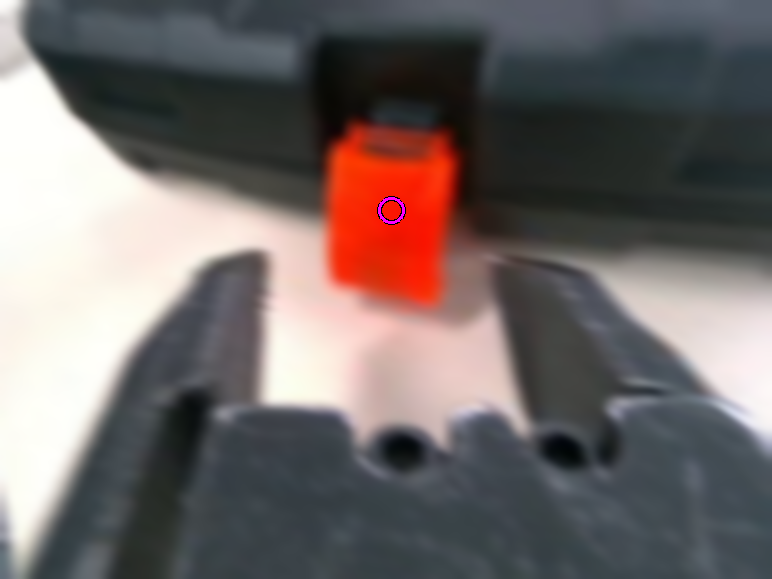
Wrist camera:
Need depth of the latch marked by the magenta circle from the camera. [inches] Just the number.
4.4
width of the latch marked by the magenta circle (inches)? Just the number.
1.1
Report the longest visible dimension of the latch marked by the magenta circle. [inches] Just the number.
1.7
